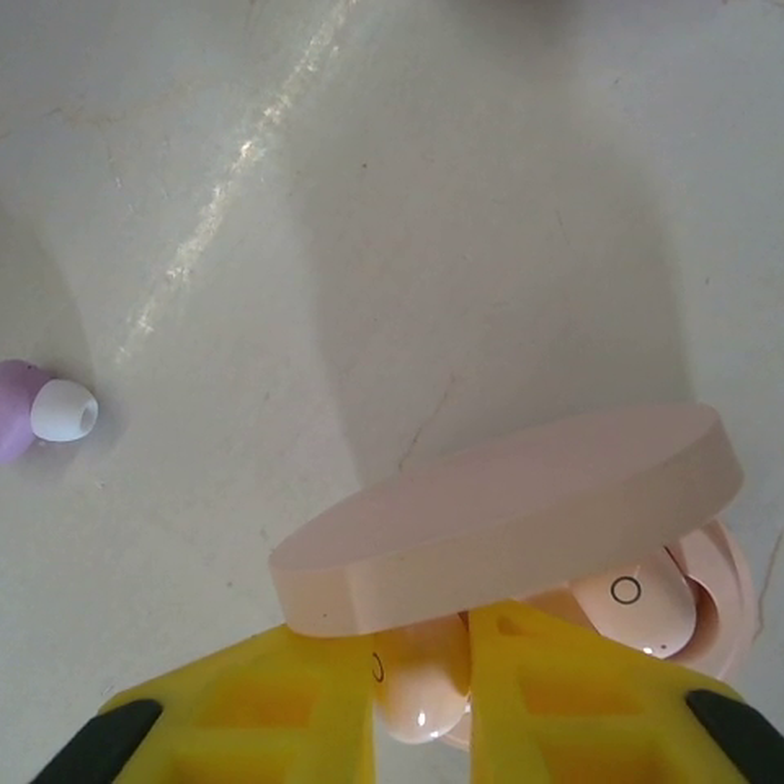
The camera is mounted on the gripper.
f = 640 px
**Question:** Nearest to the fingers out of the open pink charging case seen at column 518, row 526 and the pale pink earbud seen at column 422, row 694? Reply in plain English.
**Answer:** the pale pink earbud

